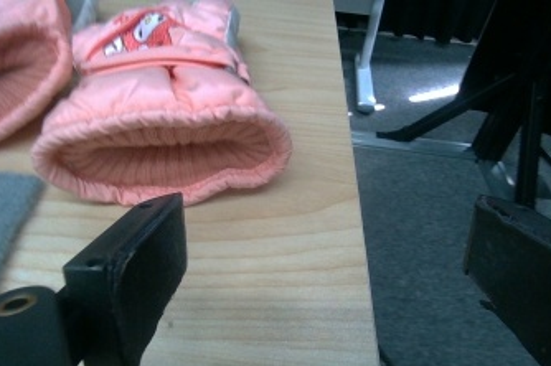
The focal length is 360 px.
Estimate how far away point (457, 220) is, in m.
1.035
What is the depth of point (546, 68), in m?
1.035
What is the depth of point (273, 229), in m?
0.158
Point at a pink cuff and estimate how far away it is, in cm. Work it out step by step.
Pixel: (162, 127)
Edge pixels: (37, 140), (247, 83)
Size in the image = sqrt((247 - 37)**2 + (140 - 83)**2) = 218 px
Actual size ~ 8.0 cm
Depth = focal length * actual size / size in the image = 360 * 8.0 / 218 = 13.2 cm
